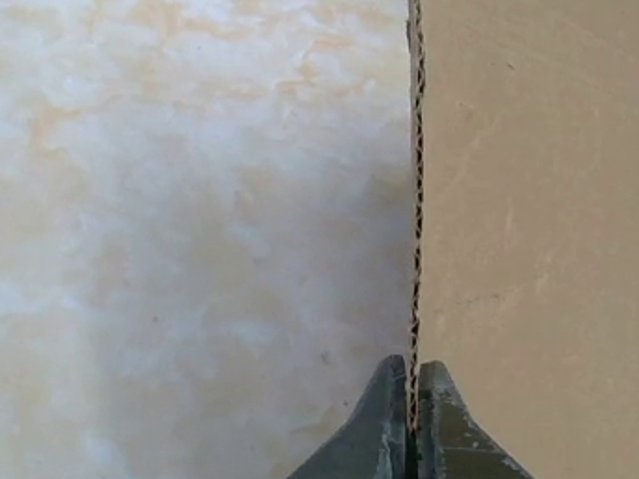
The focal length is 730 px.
The depth of the surface at (64, 108) is 39.2 centimeters.
Looking through the camera, the surface at (309, 245) is about 39.7 centimeters away.
Between the surface at (316, 463) and the surface at (125, 368), the one lying at greater depth is the surface at (125, 368).
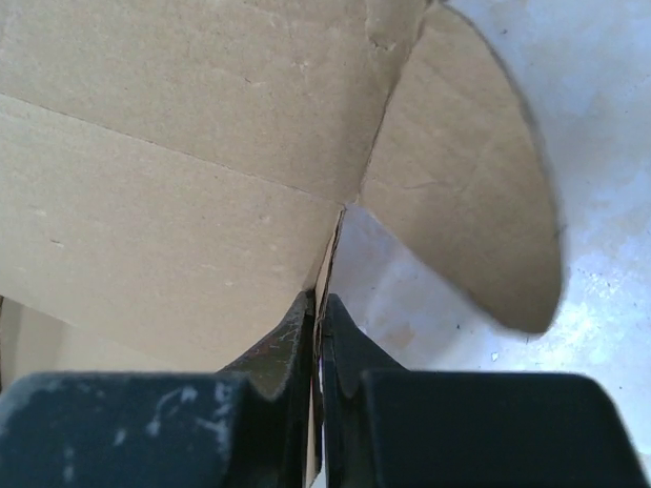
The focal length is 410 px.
The depth of the surface at (623, 70) is 19.4 centimeters.
Looking through the camera, the surface at (578, 243) is about 21.3 centimeters away.
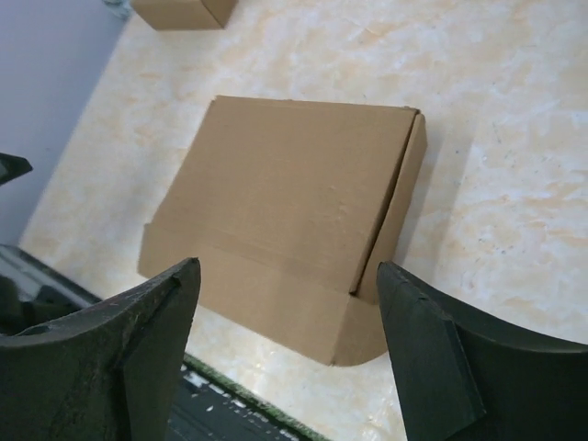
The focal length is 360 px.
The depth of the surface at (333, 161) is 34.5 centimeters.
Looking through the camera, the surface at (503, 326) is about 8.2 centimeters away.
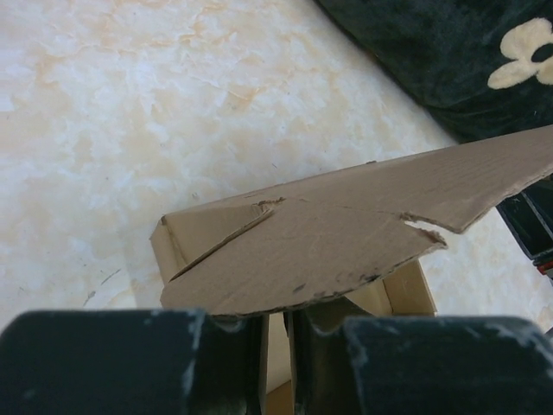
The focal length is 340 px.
The depth of the surface at (385, 29) is 45.3 centimeters.
Looking through the camera, the surface at (301, 112) is about 44.4 centimeters away.
